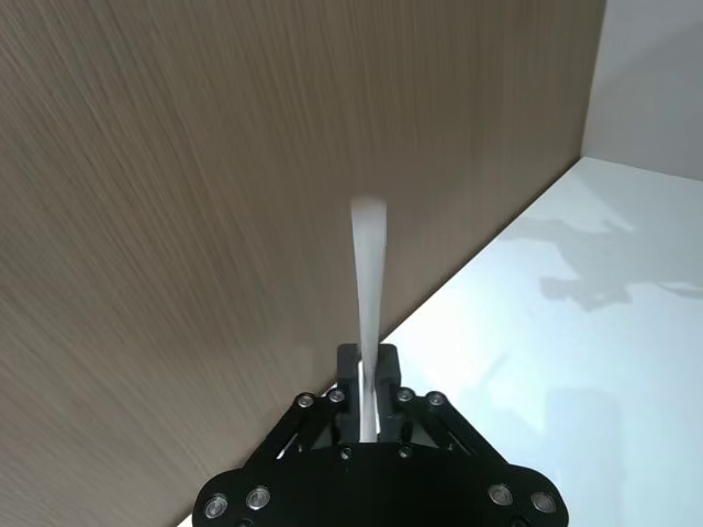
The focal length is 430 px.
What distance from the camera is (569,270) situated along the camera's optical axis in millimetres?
500

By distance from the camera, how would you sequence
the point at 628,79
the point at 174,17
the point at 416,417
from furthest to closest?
the point at 628,79, the point at 174,17, the point at 416,417

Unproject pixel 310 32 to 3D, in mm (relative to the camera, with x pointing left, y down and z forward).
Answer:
(25, -147, 270)

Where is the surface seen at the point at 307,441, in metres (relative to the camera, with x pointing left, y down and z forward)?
(0.015, 0.060, 0.146)

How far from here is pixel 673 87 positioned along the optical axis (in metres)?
0.539

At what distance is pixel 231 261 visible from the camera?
0.297m

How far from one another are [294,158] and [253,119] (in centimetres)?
4.3

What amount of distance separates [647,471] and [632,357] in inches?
4.37

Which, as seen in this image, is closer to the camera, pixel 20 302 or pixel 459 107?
pixel 20 302

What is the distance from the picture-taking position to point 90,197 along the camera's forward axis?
219mm

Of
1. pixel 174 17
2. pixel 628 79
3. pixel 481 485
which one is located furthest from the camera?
pixel 628 79

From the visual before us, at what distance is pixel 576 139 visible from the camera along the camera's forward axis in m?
0.640

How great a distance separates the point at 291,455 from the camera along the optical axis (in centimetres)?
13.6

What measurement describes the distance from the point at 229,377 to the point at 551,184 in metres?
0.535

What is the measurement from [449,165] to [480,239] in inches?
5.75

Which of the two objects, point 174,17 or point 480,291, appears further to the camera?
point 480,291

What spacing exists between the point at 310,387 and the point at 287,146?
23.3 cm

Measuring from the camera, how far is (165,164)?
0.239 metres

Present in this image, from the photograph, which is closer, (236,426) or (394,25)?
(394,25)

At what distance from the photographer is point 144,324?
268mm

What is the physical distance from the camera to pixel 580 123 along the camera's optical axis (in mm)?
625

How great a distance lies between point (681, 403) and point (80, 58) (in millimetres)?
484

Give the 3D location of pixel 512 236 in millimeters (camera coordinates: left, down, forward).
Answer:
(-209, -37, 557)
